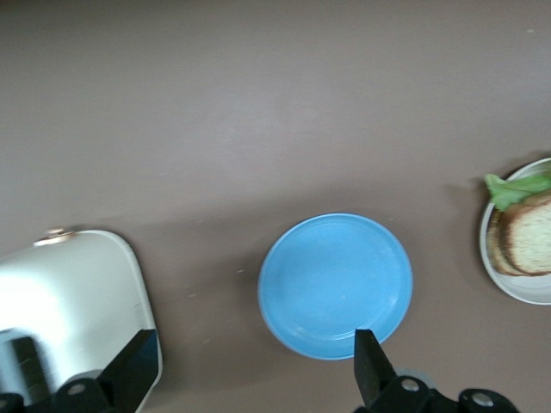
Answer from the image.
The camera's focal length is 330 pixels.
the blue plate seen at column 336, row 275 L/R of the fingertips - right
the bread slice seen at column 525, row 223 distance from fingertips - 389 mm
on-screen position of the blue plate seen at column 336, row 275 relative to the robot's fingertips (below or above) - above
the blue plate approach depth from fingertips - 281 mm
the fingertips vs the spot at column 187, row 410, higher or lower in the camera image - higher
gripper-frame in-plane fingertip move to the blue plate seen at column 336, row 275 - 88 mm right / 51 mm down
